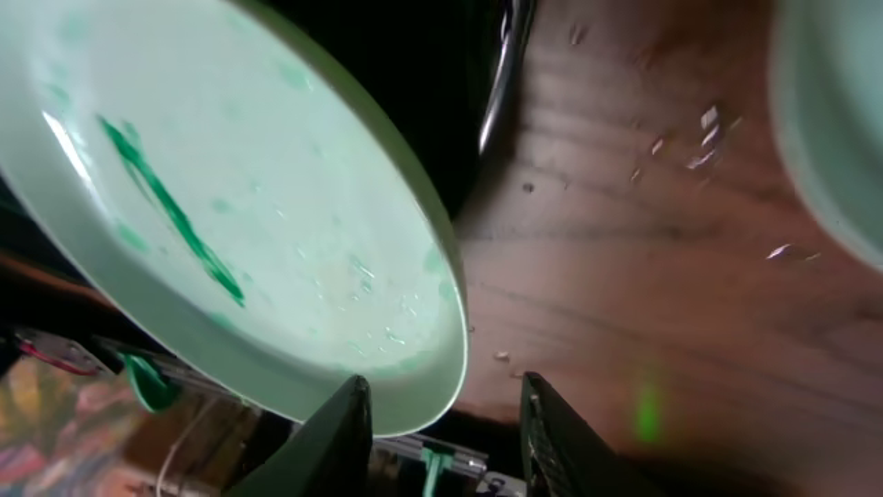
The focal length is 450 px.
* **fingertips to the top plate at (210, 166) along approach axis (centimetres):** 8
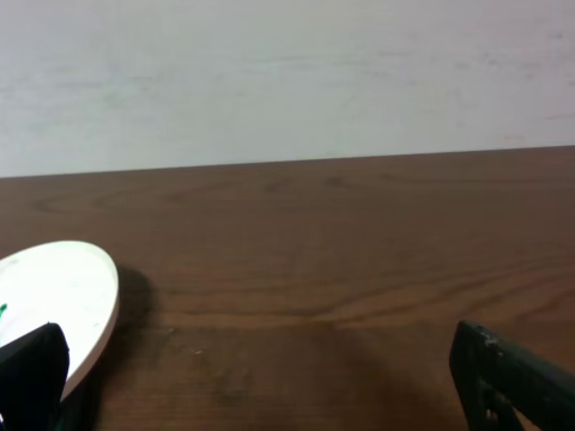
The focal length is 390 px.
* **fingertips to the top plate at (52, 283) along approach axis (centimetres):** 21
